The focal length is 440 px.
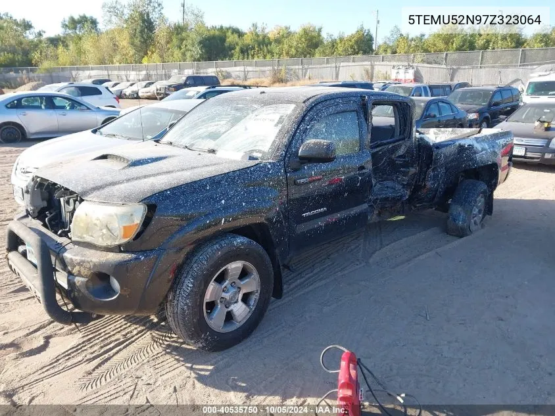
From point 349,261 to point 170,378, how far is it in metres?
2.49

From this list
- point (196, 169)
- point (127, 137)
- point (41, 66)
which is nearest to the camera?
point (196, 169)

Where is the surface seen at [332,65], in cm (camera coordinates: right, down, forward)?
(446, -1157, 3562)

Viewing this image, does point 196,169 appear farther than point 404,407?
Yes

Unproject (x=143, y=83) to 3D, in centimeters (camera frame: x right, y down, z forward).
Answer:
(-953, -881, 3116)

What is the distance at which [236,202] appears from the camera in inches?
127

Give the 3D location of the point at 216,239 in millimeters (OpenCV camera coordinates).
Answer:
(-443, 228, 3170)

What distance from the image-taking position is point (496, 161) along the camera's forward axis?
6.03 meters

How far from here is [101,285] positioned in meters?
2.90

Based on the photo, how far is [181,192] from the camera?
9.86ft

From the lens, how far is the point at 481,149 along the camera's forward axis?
579cm

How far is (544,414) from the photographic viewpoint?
275 centimetres

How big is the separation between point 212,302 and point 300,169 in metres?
1.30

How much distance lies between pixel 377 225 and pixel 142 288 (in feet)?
13.1

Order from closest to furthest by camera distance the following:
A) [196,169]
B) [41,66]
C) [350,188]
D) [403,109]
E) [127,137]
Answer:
1. [196,169]
2. [350,188]
3. [403,109]
4. [127,137]
5. [41,66]

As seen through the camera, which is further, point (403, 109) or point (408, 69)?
point (408, 69)

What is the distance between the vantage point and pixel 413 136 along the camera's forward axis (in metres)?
5.22

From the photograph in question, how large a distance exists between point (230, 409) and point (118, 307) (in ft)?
3.21

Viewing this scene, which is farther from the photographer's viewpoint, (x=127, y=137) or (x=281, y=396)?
(x=127, y=137)

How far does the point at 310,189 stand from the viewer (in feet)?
12.4

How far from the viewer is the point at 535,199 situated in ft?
24.8

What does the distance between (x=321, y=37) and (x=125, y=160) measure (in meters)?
57.0

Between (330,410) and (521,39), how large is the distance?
48464 mm
